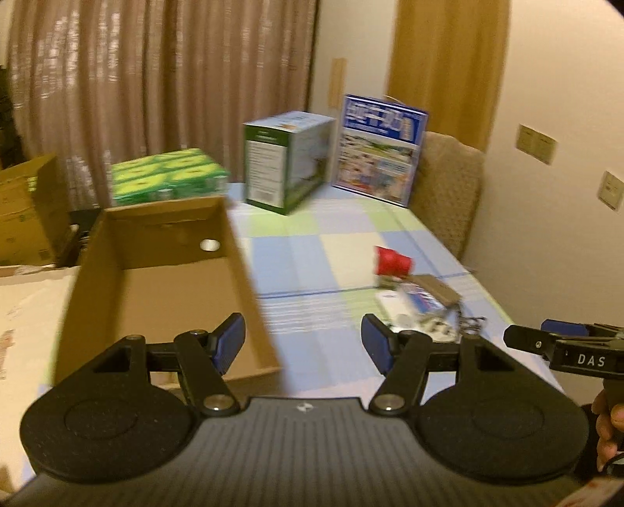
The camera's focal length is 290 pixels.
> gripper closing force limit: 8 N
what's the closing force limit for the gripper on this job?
the gripper's closing force limit is 8 N.
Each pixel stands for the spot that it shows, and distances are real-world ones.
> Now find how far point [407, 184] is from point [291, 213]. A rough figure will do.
Approximately 333 millimetres.
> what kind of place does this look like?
a room in a home
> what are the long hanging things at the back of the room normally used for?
covering windows
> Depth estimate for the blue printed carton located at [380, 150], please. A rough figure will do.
Approximately 743 millimetres.
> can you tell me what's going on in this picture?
a black two-fingered gripper is held over a table with an open cardboard box, some product boxes and a few small items on it, with curtains and a chair behind.
